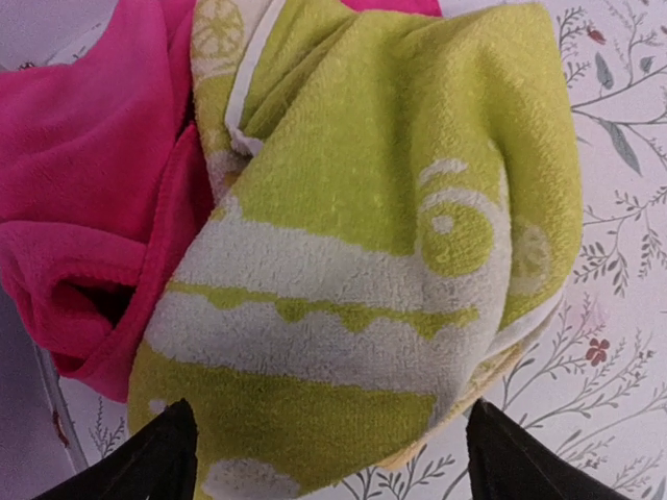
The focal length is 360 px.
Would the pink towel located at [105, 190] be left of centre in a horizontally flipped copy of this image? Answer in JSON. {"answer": "no"}
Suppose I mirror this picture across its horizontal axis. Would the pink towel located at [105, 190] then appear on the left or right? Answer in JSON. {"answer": "left"}
